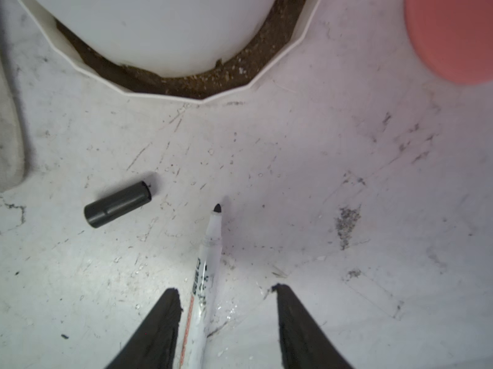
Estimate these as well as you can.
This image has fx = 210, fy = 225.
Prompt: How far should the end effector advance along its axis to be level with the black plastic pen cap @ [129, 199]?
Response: 4.0 cm

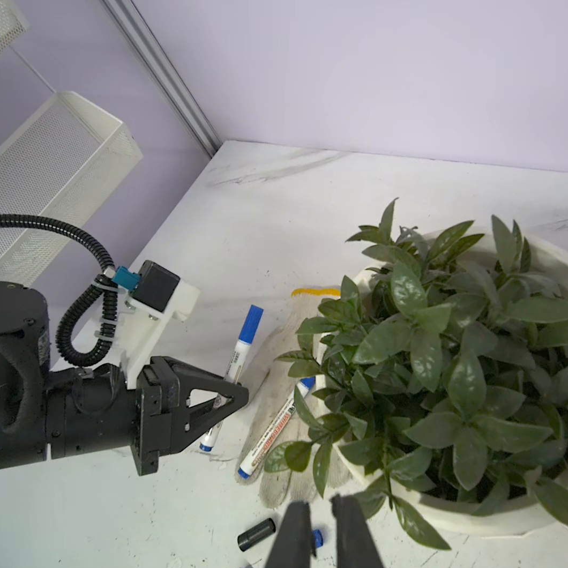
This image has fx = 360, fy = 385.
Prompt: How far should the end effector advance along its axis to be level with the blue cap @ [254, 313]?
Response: 26.1 cm

